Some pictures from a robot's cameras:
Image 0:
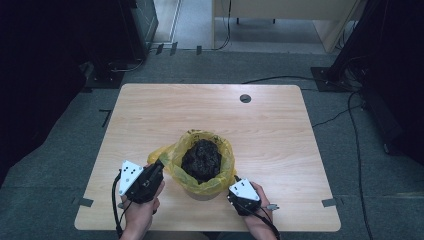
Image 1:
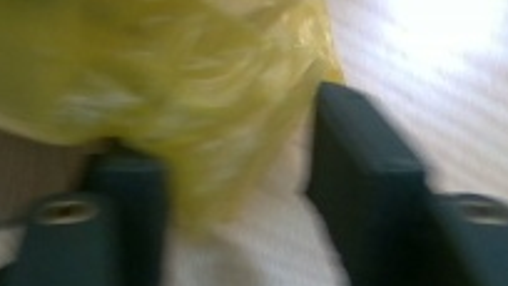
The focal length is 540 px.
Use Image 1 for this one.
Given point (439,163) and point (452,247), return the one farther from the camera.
Point (439,163) is the more distant one.
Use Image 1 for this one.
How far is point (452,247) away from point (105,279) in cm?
Around 4 cm, point to point.
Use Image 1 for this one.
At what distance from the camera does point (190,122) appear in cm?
Somewhere near 10 cm.
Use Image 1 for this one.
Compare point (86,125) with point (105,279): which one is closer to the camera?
Pretty sure it's point (105,279).
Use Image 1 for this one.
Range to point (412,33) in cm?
It's about 19 cm away.
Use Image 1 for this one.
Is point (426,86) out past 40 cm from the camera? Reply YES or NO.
NO
